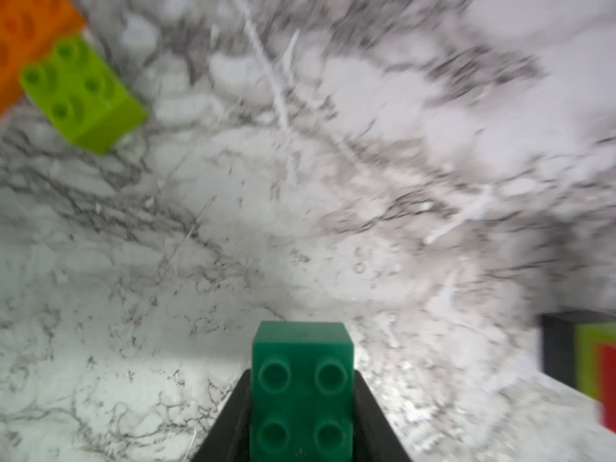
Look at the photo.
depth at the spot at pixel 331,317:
12.9 cm
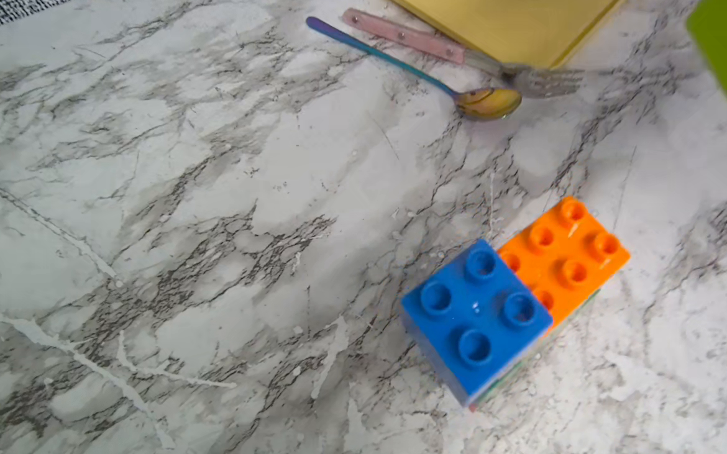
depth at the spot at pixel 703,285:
23.7 cm
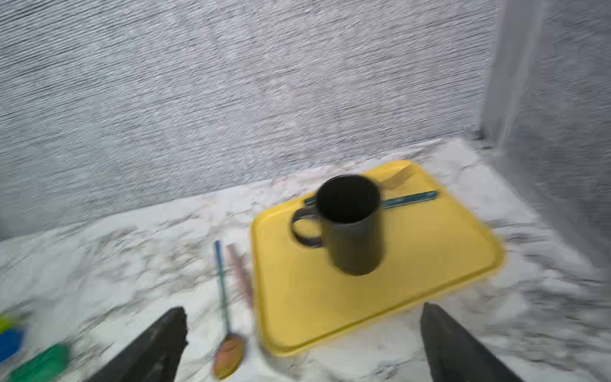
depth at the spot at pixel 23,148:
50.5 cm
